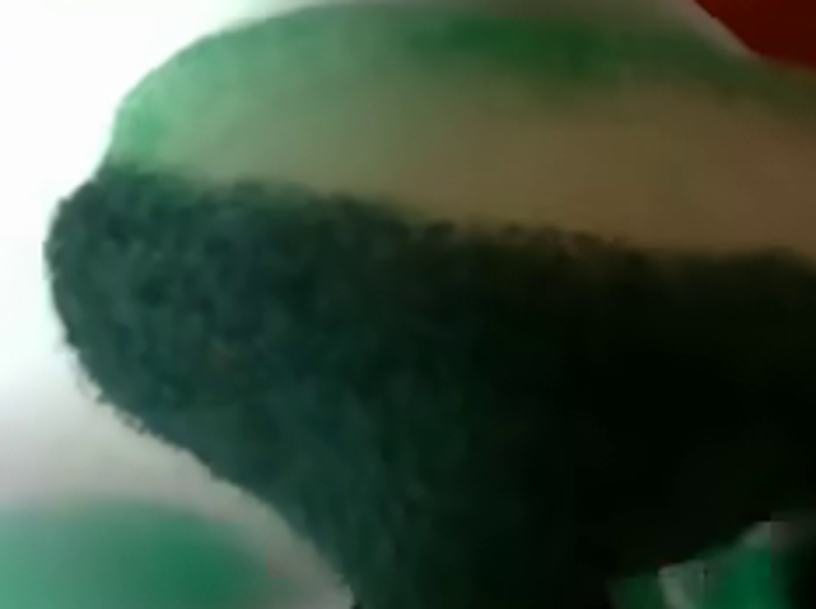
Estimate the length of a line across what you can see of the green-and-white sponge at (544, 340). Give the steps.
Real size ≈ 4.9 cm
Opposite edges: (351, 5), (671, 560)
Size in pixels = sqrt((671 - 351)^2 + (560 - 5)^2) = 641 px
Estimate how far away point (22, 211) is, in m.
0.092
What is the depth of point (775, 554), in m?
0.123
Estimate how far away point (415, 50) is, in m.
0.088
